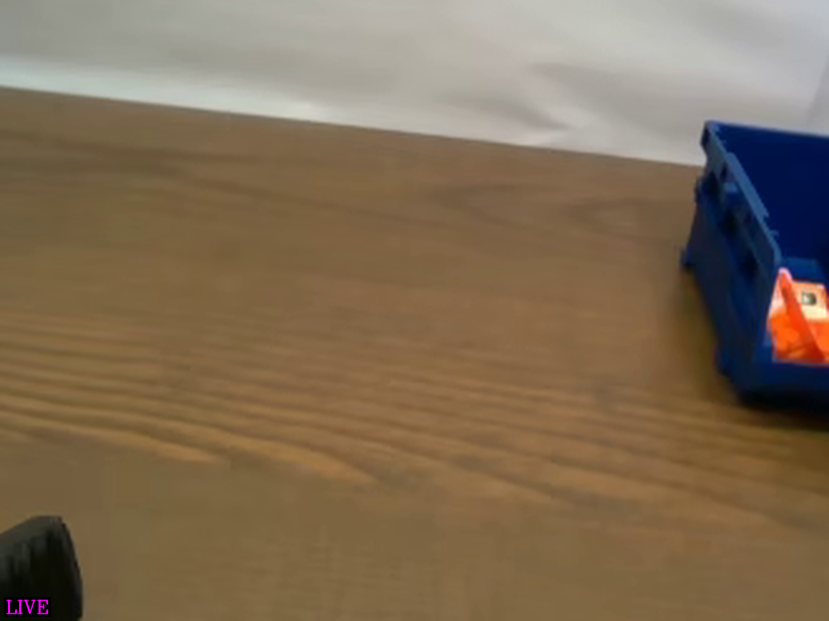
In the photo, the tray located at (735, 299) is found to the right of the gripper.
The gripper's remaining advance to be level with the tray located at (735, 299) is 28 cm.
